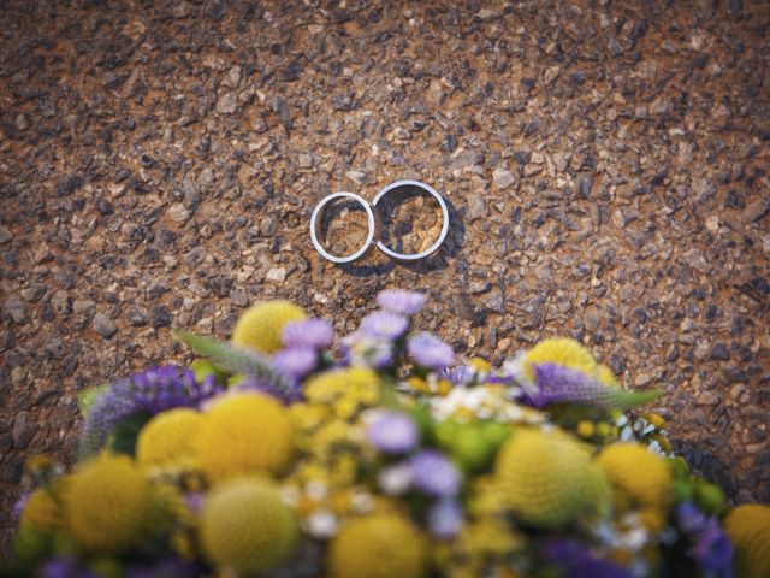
(1) how long the pair of wedding rings is? Roughly is fine.
Solution: 2 inches
(2) What's nearer the camera in this picture, the lavender colored bloom near (142, 400) or the pair of wedding rings?
Solution: the lavender colored bloom
(3) distance from camera to the yellow craspedia flower near (543, 476)? Roughly is fine.
Solution: 9 inches
